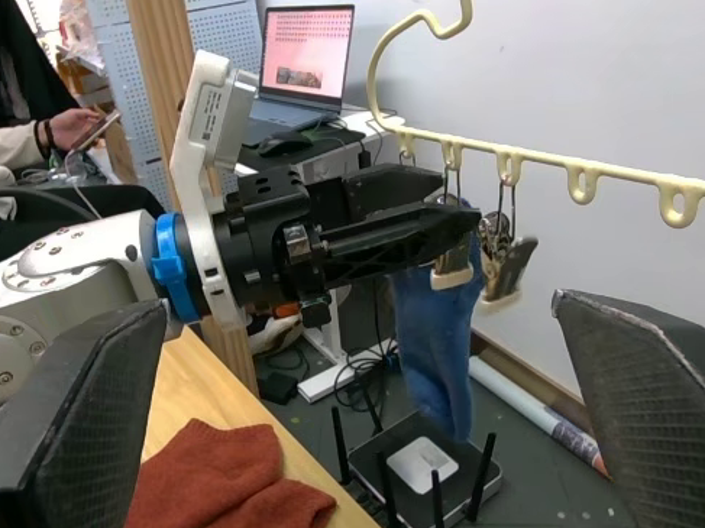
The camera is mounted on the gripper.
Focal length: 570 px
- lens-to-blue sock at pixel (437, 343) distance (cm): 33.5
- lens-to-surface at (368, 485) distance (cm): 108.4
- lens-to-surface at (352, 509) distance (cm): 38.4
- lens-to-surface at (479, 284) distance (cm): 29.4
- lens-to-surface at (187, 492) distance (cm): 39.1
